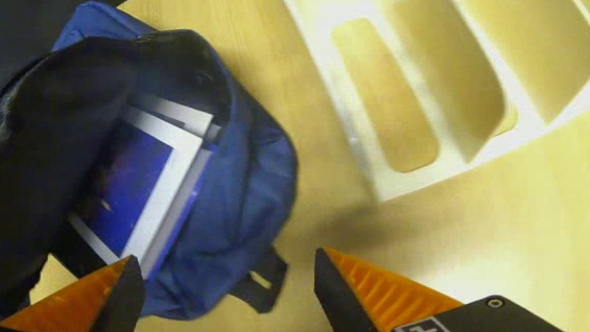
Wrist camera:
Guess how far the schoolbag located at (x=231, y=195) is from the lens.
[1] 0.145 meters
[2] 0.267 meters
2
Depth order question: does the spot at (x=205, y=36) come after the spot at (x=295, y=158) going away from the camera?
[1] Yes
[2] No
1
Now find how far the schoolbag located at (x=231, y=195) is from the spot at (x=205, y=36).
[1] 0.426 meters
[2] 0.258 meters
2
How far off is the spot at (x=339, y=2) from whoever took this picture?
[1] 2.589 meters
[2] 0.616 meters
[3] 1.263 meters
[4] 0.300 meters
4
Tell me how far into the scene the spot at (x=44, y=115) sits, measured from the camera.
[1] 0.100 meters
[2] 0.181 meters
2
Which object lies further away from the lens, the spot at (x=464, y=292) or the spot at (x=149, y=12)?
[1] the spot at (x=464, y=292)
[2] the spot at (x=149, y=12)
2
Report the depth value at the spot at (x=373, y=30).
[1] 0.153 meters
[2] 0.308 meters
2
